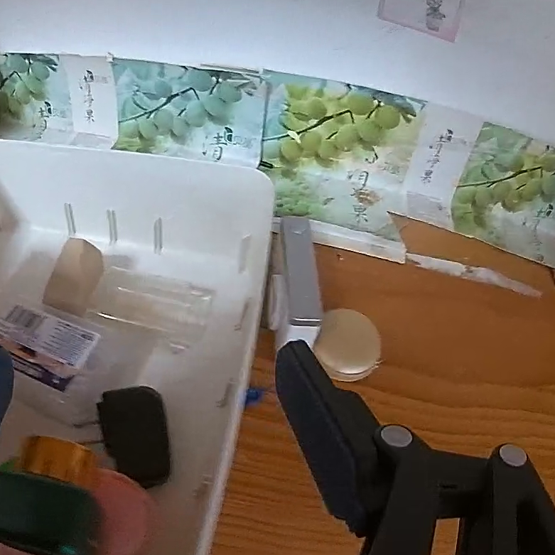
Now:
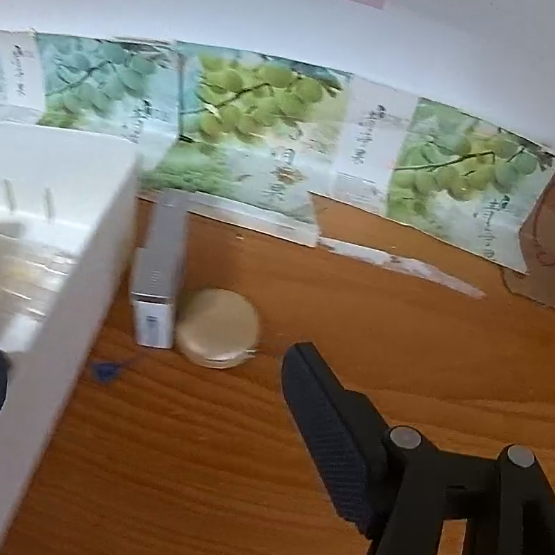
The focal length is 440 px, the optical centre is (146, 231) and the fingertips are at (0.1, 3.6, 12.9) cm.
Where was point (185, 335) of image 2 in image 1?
[321, 354]
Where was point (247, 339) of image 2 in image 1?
[374, 352]
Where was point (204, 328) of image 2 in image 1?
[336, 345]
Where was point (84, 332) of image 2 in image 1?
[245, 362]
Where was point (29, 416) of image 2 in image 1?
[203, 451]
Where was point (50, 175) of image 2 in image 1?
[162, 204]
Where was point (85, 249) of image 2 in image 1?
[243, 280]
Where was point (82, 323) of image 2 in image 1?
[243, 353]
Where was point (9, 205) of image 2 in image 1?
[111, 236]
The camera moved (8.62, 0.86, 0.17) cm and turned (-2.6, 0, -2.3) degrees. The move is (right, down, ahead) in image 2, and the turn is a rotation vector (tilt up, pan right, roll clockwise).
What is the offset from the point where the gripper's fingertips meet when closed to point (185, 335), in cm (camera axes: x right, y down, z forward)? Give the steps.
Match in image 1: (321, 354)
Lens distortion: too large to triangulate
Depth ≈ 26.0 cm
Right of the camera ≈ 2.3 cm
Down from the camera ≈ 6.3 cm
From the fingertips = (right, down, depth) - fingertips = (2.3, 6.3, 26.0) - (0.1, 3.6, 12.9) = (2.2, 2.7, 13.1) cm
Is that point where the fingertips would close? no
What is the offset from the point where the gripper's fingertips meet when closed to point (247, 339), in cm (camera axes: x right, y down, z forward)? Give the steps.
Match in image 1: (374, 352)
Lens distortion: too large to triangulate
Depth ≈ 25.6 cm
Right of the camera ≈ 6.1 cm
Down from the camera ≈ 6.6 cm
From the fingertips = (right, down, depth) - fingertips = (6.1, 6.6, 25.6) - (0.1, 3.6, 12.9) = (6.0, 3.0, 12.7) cm
Is that point where the fingertips would close? no
